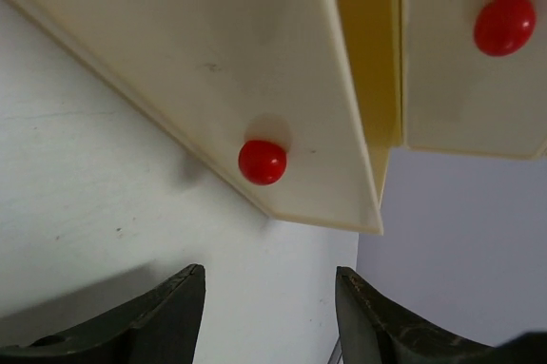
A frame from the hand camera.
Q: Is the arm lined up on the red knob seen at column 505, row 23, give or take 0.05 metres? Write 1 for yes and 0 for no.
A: 0
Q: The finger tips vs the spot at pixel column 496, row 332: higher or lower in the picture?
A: higher
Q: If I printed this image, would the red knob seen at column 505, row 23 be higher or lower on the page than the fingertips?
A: higher
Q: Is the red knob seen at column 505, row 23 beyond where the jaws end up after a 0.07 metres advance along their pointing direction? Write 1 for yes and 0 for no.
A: 0
